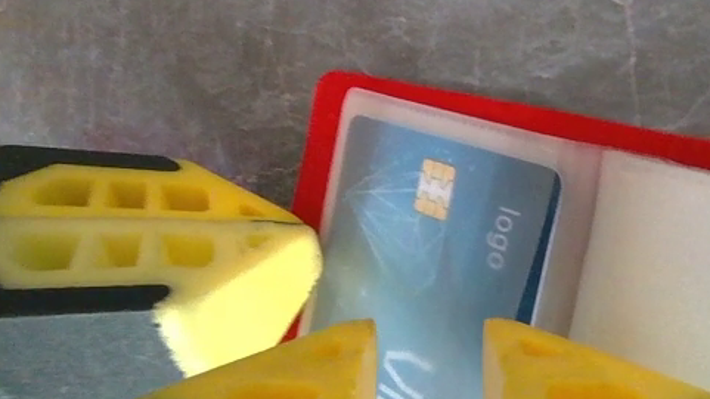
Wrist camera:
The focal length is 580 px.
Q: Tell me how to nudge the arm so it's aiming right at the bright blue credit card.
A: 0.2 cm to the right, 0.5 cm up
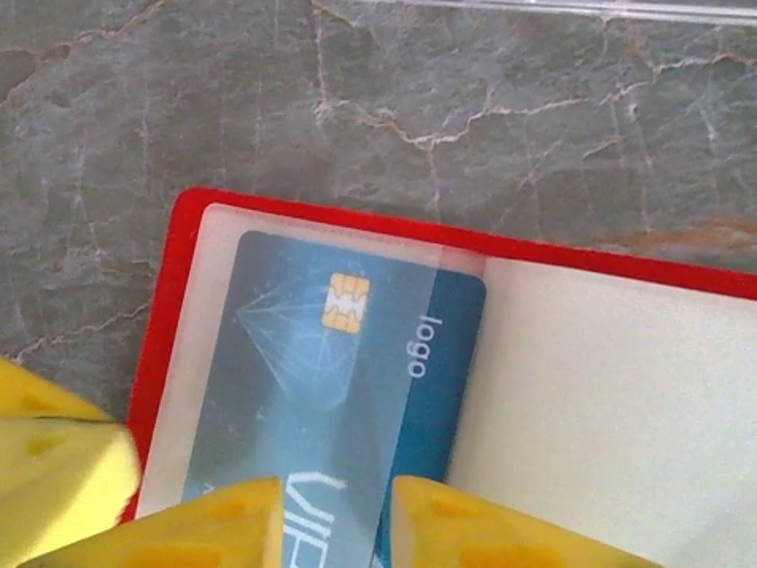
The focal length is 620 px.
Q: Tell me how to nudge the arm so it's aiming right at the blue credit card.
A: 0.1 cm to the right, 0.5 cm up
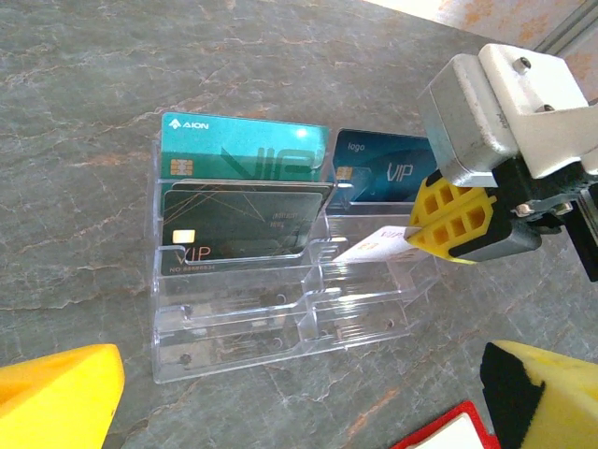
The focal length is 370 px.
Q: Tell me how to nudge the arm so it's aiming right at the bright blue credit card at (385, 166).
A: 5.5 cm to the right, 0.3 cm up
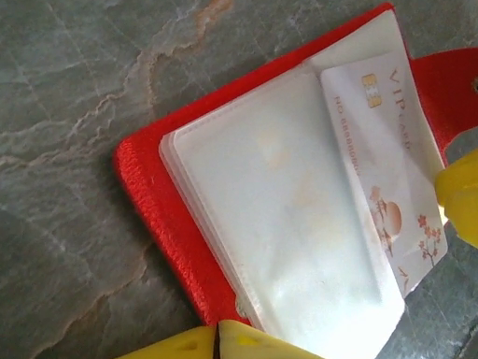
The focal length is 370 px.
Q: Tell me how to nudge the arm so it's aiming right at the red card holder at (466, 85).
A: 11.9 cm to the right, 4.8 cm up
